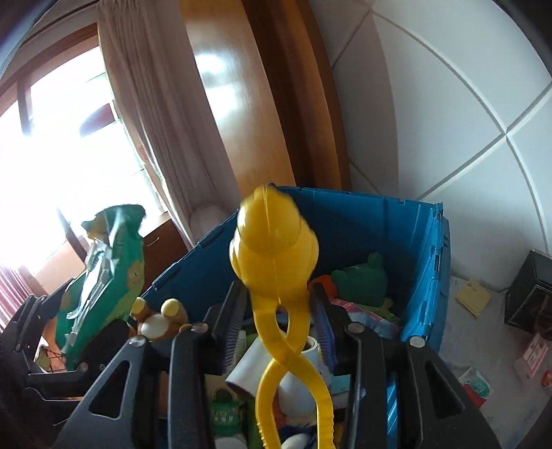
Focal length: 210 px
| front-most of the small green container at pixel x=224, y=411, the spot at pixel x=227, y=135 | The small green container at pixel x=224, y=411. |
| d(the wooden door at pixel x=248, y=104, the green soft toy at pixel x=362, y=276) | 20.9 in. |
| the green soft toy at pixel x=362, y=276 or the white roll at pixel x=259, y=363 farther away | The green soft toy. |
